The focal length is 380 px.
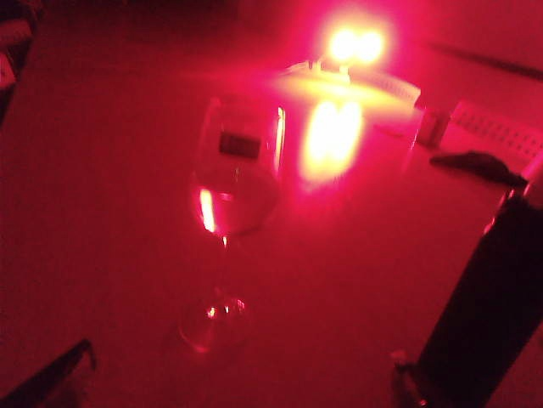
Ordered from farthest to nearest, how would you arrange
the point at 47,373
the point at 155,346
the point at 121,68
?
the point at 121,68, the point at 155,346, the point at 47,373

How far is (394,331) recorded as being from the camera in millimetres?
427

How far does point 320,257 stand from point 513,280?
0.26 m

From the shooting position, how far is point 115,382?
323mm

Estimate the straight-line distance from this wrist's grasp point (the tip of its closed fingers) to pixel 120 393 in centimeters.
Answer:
27.6

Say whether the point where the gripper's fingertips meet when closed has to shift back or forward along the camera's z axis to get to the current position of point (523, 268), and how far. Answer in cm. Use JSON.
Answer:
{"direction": "forward", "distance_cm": 21.0}

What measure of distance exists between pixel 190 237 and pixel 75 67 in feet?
3.07

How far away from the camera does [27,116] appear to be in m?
0.79

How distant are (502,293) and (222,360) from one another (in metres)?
0.25

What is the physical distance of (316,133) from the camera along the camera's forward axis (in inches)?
40.63

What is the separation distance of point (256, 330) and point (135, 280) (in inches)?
5.84

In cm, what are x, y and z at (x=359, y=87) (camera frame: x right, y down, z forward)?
(35.7, -51.8, 171.2)

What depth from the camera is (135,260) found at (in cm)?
46.2

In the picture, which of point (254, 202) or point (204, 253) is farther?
point (204, 253)

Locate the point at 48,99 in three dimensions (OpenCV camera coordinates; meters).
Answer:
(-0.533, -0.246, 0.898)

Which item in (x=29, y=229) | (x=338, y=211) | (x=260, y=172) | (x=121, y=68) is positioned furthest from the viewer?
(x=121, y=68)

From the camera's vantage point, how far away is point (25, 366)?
1.053ft

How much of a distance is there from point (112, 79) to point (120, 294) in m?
0.91

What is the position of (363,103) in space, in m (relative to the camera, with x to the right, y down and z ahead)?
(0.320, -0.383, 1.456)

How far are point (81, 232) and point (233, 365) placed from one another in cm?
27.5

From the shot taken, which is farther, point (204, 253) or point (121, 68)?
point (121, 68)

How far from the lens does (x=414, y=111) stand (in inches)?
57.63

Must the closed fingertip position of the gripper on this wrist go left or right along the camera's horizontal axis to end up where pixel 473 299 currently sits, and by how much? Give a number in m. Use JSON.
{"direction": "right", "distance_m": 0.182}

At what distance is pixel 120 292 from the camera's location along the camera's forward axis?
16.23 inches

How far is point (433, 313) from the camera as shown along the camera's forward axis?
1.530ft

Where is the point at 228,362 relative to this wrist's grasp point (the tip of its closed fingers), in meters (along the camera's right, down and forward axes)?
(-0.037, 0.108, 0.262)

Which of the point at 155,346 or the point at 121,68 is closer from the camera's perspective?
the point at 155,346
